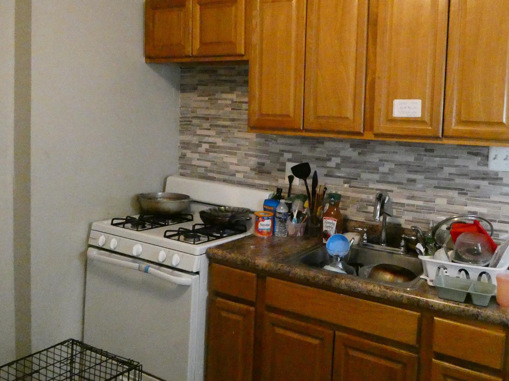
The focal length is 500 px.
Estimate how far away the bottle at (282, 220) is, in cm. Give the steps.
Endpoints: (283, 199), (280, 236)
Real span ≈ 20.8 cm
Span in pixels = √((283 − 280)² + (236 − 199)²) = 37 px
Distance = focal length × real span ÷ span in pixels = 500 × 20.8 ÷ 37 = 281.1 cm
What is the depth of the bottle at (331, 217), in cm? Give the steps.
Endpoints: (328, 193), (327, 240)
Real span ≈ 25.0 cm
Span in pixels = √((328 − 327)² + (240 − 193)²) = 47 px
Distance = focal length × real span ÷ span in pixels = 500 × 25.0 ÷ 47 = 266.0 cm
